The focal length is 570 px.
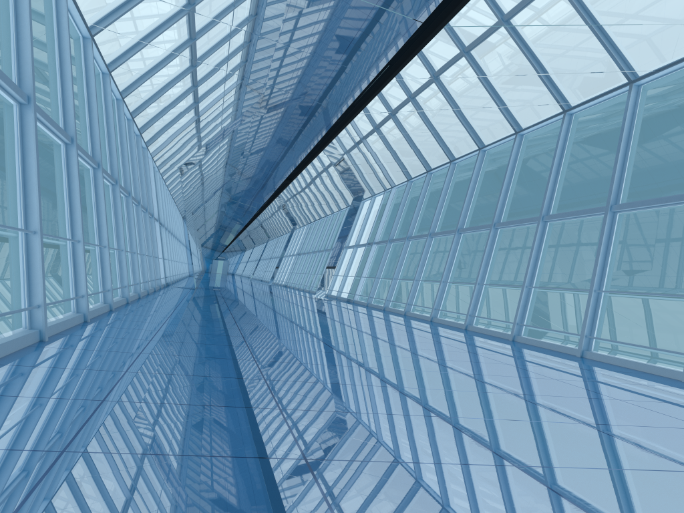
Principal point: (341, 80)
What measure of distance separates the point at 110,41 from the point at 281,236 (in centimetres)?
5015

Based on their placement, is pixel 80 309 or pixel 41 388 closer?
pixel 41 388

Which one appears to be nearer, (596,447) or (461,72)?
(596,447)

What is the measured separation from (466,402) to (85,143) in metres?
20.6

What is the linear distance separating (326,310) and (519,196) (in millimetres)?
26124

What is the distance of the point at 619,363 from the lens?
7.53 m

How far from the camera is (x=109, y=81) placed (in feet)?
39.1

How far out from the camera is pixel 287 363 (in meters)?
5.19

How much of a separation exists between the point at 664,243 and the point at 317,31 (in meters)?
42.8

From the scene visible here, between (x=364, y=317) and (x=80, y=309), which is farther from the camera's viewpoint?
(x=364, y=317)

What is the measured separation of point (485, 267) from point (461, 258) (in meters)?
22.0

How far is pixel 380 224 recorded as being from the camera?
2238 centimetres

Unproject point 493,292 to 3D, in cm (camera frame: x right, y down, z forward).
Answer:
(879, 1232, 3287)

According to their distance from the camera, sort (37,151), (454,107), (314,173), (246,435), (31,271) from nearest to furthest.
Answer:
(246,435), (31,271), (37,151), (454,107), (314,173)

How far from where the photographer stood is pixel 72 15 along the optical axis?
363 inches

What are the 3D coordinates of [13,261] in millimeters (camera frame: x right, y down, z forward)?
(-11165, 6164, 19234)

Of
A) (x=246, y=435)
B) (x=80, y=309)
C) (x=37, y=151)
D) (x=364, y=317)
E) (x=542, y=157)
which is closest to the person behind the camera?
(x=246, y=435)

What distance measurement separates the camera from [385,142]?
13047 mm

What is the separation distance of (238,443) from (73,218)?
5590 mm

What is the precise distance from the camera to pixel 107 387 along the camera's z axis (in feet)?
11.6

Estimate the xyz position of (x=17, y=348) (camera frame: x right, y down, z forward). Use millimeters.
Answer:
(-2618, 2164, 4566)

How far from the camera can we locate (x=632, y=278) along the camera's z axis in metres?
38.8

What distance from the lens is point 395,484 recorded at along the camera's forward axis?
2.28 meters
